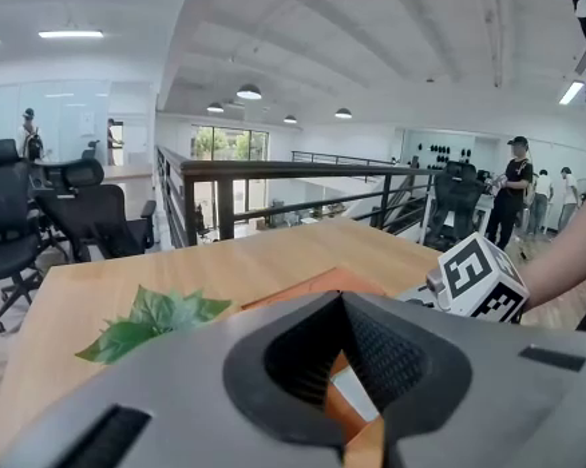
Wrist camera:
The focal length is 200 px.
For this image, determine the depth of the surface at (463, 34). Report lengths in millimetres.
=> 1559 millimetres.
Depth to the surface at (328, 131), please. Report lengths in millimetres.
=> 5634 millimetres.
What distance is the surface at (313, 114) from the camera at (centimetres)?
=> 561.0 centimetres.
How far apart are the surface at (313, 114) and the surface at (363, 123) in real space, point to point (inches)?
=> 64.1 inches.
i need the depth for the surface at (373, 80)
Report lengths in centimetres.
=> 446.7 centimetres.
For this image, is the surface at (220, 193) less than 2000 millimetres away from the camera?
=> Yes.
